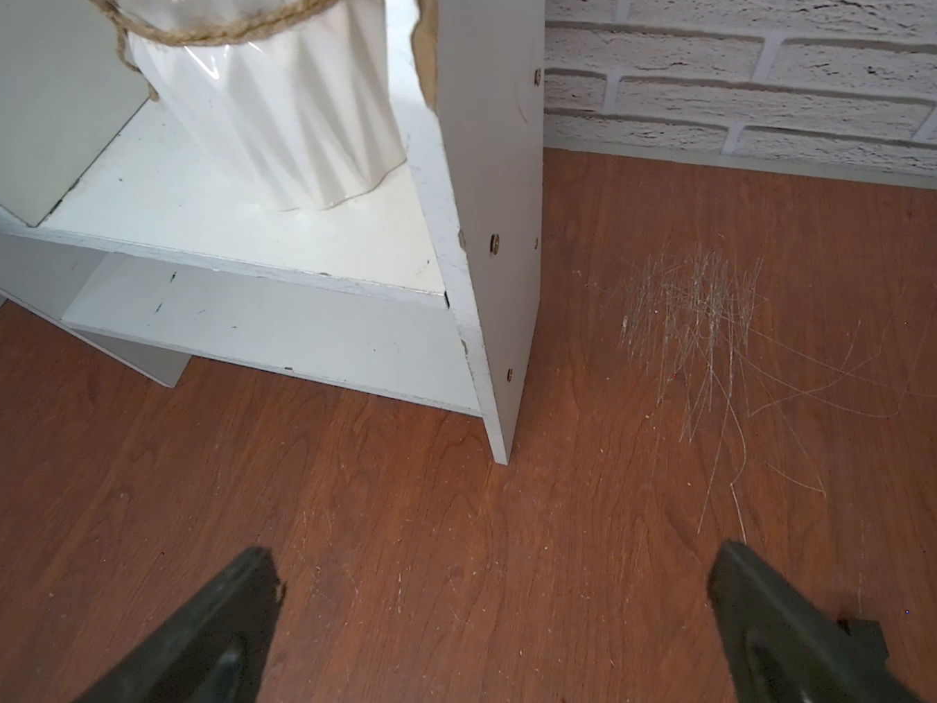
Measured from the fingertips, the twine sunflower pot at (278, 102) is 5.8 inches away.
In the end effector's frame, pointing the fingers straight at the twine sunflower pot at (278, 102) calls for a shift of 2.9 inches to the left and 3.0 inches up.
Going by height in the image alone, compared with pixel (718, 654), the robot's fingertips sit higher.
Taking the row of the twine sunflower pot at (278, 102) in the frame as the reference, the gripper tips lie below it.
